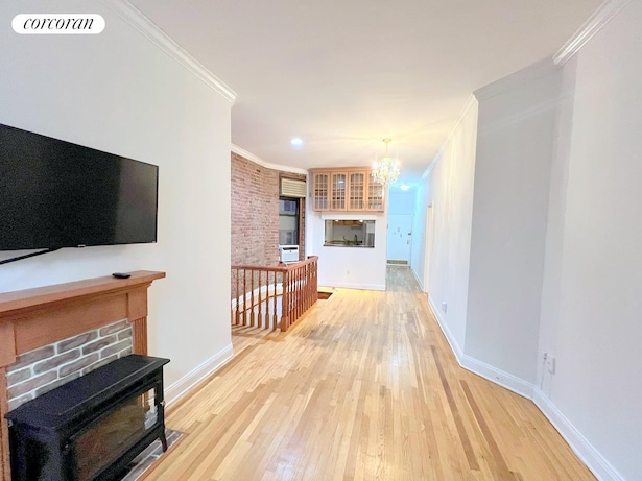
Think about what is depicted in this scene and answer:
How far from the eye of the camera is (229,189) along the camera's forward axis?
2.90 m

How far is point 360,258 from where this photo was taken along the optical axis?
6.44 metres

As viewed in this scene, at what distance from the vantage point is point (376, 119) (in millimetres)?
3349

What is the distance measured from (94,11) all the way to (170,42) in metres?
0.51

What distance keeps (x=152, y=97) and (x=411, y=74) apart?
2.02 meters

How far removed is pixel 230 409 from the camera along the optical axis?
2114 mm

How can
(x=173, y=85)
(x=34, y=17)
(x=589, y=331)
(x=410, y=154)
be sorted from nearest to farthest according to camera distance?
1. (x=34, y=17)
2. (x=589, y=331)
3. (x=173, y=85)
4. (x=410, y=154)

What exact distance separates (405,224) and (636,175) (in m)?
9.15

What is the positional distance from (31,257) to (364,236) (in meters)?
5.71

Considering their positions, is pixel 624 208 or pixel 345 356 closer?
pixel 624 208

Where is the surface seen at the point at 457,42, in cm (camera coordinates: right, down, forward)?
(96, -139, 195)

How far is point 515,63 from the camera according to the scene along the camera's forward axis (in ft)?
7.09

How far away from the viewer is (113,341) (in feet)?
5.50

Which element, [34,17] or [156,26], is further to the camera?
[156,26]

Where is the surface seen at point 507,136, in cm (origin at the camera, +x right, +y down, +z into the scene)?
(165, -92, 242)

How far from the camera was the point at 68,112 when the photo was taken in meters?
1.45

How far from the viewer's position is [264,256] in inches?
231

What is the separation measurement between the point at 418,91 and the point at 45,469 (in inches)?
139

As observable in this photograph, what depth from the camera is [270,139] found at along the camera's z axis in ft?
14.0

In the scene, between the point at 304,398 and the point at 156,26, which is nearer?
the point at 156,26

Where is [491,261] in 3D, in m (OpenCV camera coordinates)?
(1.58, 0.20, 2.53)

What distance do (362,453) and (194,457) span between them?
1.02 metres

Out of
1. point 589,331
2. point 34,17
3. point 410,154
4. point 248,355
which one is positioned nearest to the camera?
point 34,17
